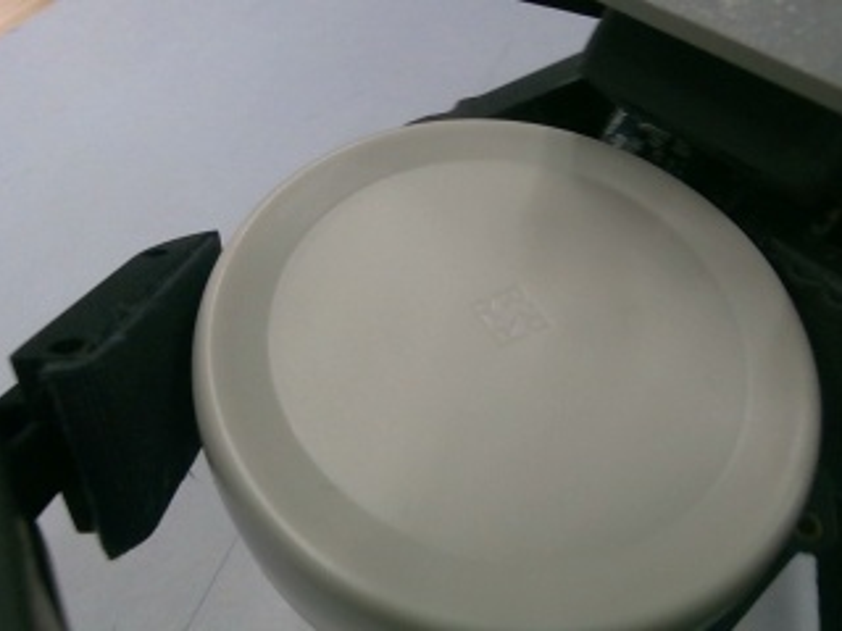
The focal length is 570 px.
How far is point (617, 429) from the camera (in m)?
0.068
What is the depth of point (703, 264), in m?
0.081
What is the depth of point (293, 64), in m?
0.367
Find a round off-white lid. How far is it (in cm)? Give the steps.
Location: (503, 377)
Edges: (196, 375), (814, 375)
Apparent span = 814 - 196 = 618 px
Physical span ~ 7.7 cm
Distance from the camera = focal length * physical span / apparent span = 570 * 7.7 / 618 = 7.1 cm
